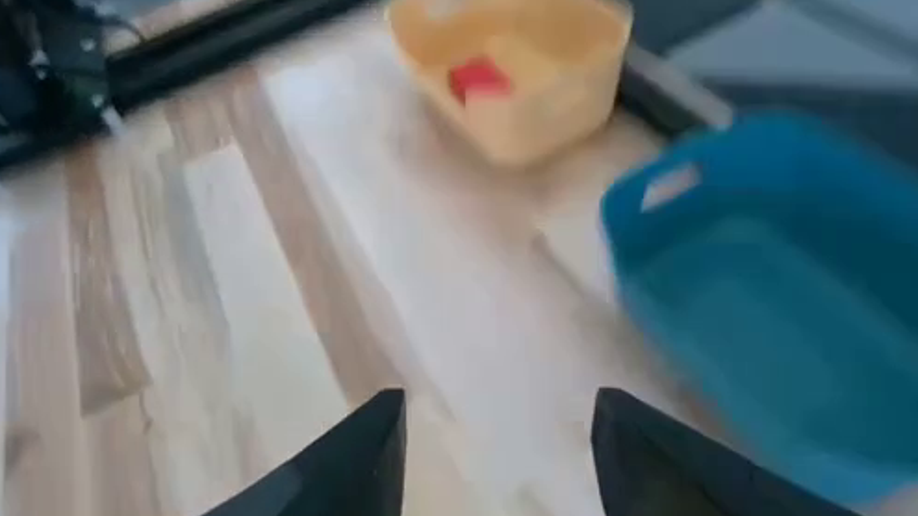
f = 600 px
Q: If the centre marker had to be moved to sit on the blue bin at <826, 288>, should the marker go left or right?
A: right
Q: Would rotating the camera to the left push the blue bin at <826, 288> further from the centre of view?
A: yes
